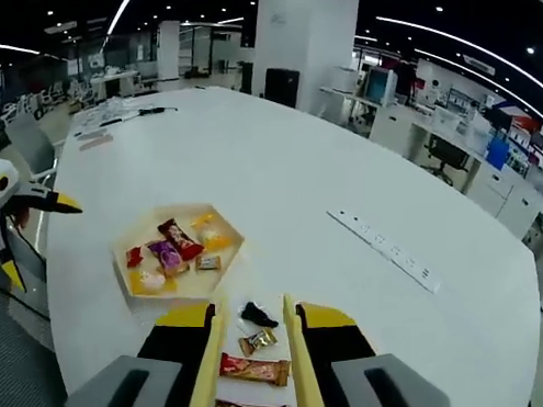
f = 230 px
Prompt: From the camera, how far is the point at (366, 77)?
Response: about 82.7 inches

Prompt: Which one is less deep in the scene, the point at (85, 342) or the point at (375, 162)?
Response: the point at (85, 342)

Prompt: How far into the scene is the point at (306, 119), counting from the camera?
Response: about 43.5 inches

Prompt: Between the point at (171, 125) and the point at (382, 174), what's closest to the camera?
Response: the point at (382, 174)

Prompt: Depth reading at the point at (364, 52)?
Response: about 218.3 inches

